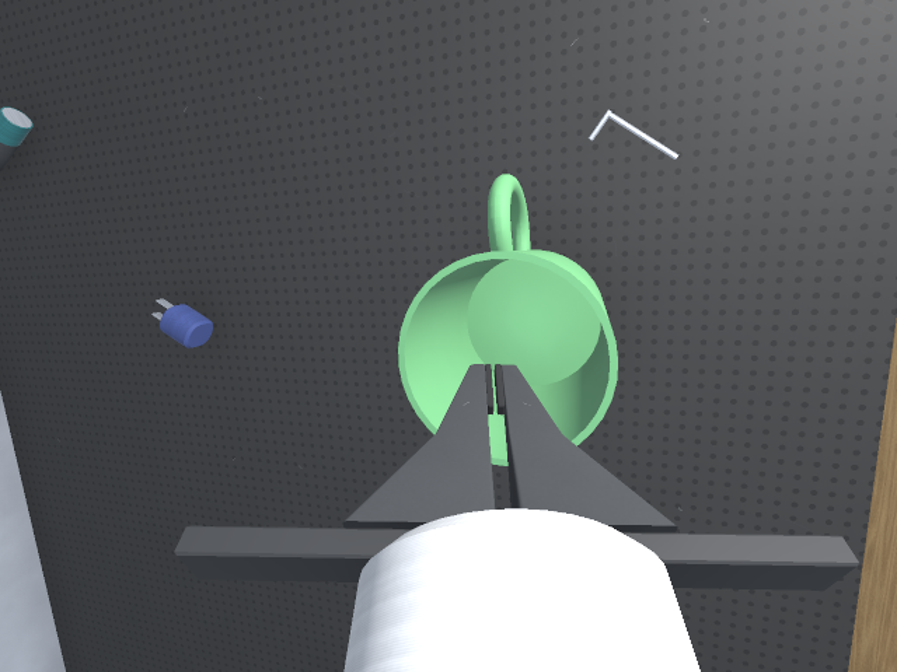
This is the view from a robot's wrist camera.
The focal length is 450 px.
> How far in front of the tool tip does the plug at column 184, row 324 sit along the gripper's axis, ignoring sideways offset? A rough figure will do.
7 inches
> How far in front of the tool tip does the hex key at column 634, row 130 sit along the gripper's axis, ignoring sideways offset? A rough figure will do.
7 inches
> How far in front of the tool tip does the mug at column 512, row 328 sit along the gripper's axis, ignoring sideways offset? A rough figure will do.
5 inches
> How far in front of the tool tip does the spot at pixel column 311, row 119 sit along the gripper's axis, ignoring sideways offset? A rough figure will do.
9 inches
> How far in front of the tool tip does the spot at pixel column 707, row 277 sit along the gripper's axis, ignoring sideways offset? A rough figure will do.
5 inches
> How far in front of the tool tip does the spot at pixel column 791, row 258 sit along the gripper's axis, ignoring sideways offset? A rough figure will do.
5 inches
